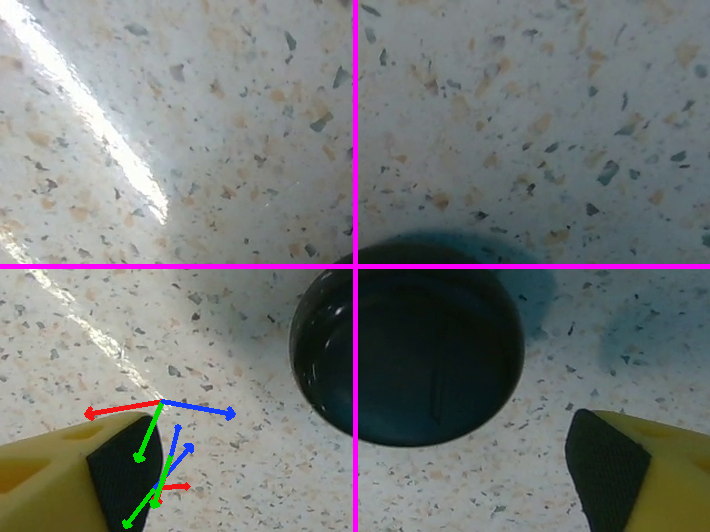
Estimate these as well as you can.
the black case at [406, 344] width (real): 2 inches
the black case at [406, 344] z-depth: 3 inches
